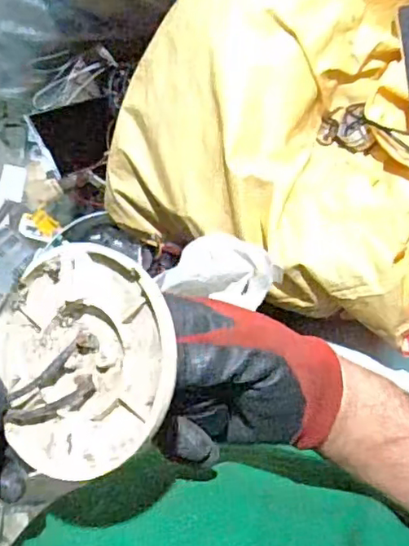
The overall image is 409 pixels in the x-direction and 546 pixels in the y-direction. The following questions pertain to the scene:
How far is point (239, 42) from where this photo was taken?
683mm

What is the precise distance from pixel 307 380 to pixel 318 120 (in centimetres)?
53.0

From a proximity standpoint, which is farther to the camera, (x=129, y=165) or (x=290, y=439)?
(x=129, y=165)

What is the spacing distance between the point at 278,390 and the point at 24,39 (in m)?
0.895

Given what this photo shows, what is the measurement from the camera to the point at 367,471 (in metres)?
0.350

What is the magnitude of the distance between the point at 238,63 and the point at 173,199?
201 millimetres

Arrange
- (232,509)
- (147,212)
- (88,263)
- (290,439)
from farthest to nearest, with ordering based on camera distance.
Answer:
(147,212), (290,439), (232,509), (88,263)

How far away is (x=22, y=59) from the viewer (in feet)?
3.402

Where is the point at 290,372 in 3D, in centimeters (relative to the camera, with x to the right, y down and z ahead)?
(4.7, 5.4, 31.1)

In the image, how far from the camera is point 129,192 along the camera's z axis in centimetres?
85.7

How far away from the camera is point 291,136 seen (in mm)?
738

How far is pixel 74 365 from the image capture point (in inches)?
11.02

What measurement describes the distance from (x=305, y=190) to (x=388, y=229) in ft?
0.374

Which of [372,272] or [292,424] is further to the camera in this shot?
[372,272]

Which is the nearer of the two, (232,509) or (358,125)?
(232,509)

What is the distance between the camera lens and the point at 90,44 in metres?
0.974

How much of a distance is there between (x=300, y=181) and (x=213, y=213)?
0.121 metres

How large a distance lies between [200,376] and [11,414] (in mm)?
93

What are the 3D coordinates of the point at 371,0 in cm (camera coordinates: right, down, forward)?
(20.3, -33.0, 71.0)

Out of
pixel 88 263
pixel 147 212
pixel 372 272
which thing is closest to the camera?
pixel 88 263

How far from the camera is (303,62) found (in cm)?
70.3

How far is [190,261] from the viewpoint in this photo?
0.511m

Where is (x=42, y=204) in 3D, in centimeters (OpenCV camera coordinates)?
(-38.5, -16.3, 139.1)
